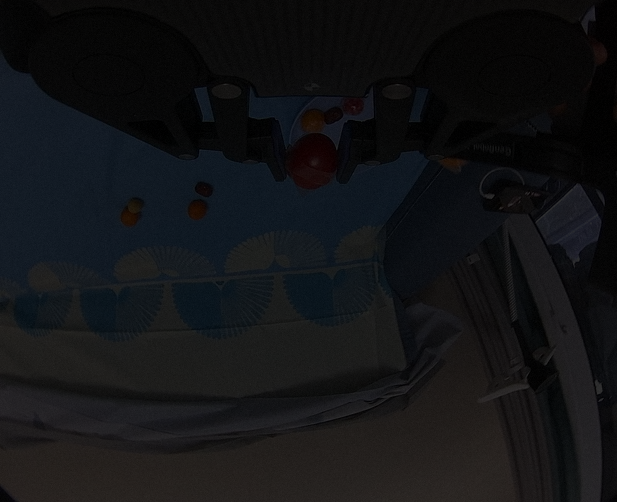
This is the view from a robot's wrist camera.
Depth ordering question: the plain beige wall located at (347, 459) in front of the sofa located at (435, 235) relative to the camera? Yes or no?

no

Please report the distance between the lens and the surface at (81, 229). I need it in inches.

It's roughly 17.6 in from the lens.

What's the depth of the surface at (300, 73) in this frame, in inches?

Its depth is about 2.1 in.

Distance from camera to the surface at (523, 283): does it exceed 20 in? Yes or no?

yes

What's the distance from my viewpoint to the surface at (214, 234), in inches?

The depth is 24.0 in.

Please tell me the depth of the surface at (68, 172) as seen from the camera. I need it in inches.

About 13.0 in from the camera.

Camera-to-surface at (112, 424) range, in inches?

The camera is 20.1 in from the surface at (112, 424).

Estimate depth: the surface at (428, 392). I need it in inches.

Looks like 35.8 in.

